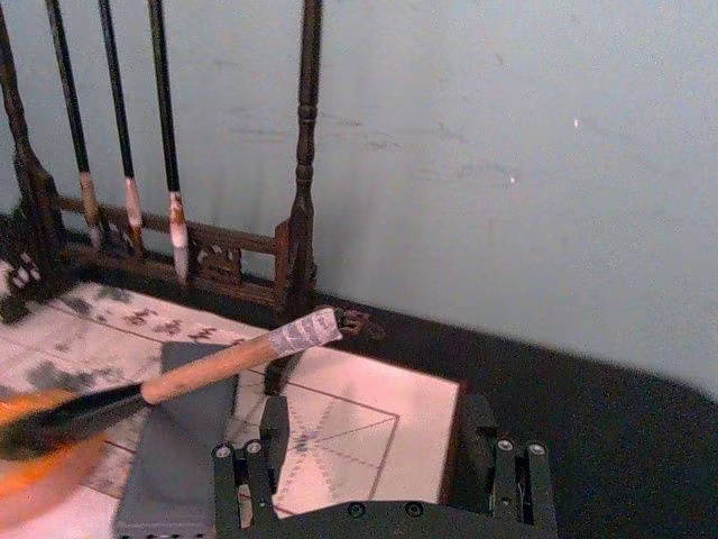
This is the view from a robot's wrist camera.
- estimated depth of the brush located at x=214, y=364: 21.5 centimetres
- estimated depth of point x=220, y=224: 49.2 centimetres
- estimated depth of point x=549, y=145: 35.4 centimetres
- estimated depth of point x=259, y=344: 20.6 centimetres
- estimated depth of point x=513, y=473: 12.9 centimetres
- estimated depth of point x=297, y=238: 32.5 centimetres
